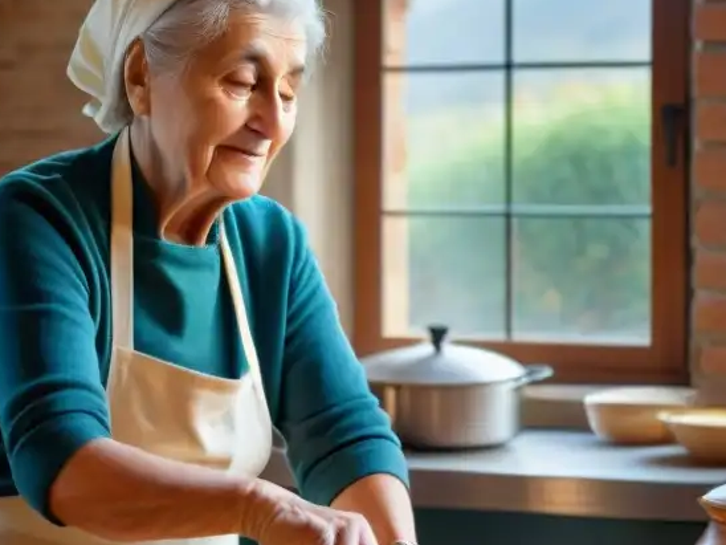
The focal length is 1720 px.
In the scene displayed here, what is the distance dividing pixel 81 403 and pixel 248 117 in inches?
17.3

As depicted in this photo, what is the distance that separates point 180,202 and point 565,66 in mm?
1735

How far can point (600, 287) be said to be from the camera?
3682 mm

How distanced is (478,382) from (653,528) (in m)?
0.44

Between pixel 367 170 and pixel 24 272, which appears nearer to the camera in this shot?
pixel 24 272

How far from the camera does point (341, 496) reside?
2.14 m

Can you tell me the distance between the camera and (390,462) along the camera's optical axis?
216 centimetres

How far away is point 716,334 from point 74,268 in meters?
1.73

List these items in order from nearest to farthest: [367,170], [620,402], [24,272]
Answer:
[24,272], [620,402], [367,170]

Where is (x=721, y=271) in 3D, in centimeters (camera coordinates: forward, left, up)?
(336, -70, 0)

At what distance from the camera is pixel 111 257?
2085mm

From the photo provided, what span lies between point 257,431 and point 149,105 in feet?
1.48

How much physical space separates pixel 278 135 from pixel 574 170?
1693 millimetres

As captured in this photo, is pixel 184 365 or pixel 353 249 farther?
pixel 353 249

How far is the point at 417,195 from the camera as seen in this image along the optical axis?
3.85 metres

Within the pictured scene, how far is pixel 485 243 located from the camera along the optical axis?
3767 millimetres

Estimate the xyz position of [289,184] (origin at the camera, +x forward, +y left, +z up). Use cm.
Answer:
(367, 16, 19)

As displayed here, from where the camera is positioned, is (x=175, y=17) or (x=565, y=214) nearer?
(x=175, y=17)

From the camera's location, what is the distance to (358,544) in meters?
1.73

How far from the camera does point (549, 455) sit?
10.3 ft

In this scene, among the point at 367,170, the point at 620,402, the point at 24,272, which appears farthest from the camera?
the point at 367,170

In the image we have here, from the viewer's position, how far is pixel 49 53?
380 centimetres

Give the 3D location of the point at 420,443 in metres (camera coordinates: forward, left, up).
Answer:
(3.13, -0.10, -0.31)
